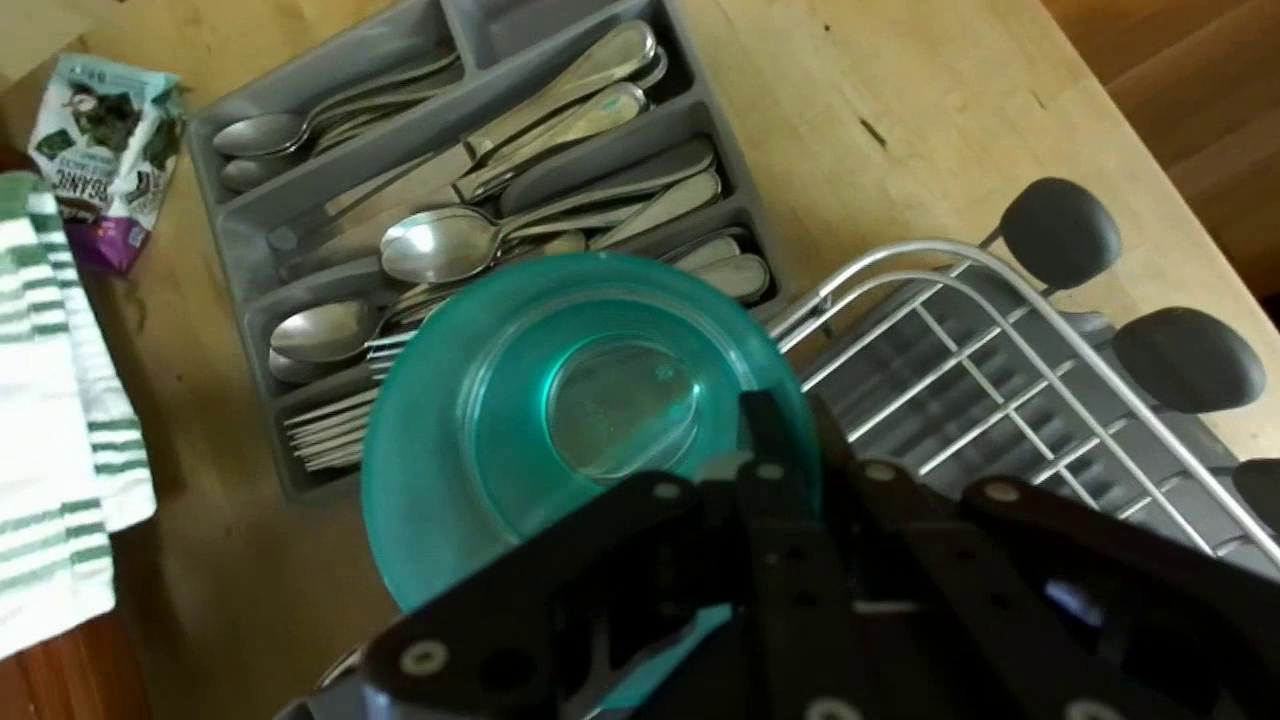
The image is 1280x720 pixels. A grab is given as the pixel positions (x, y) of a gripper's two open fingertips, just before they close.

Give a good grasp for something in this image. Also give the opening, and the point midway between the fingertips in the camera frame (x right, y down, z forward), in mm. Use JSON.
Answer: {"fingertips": [[963, 287], [1146, 203]], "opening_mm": 68, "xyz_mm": [151, -43, 273]}

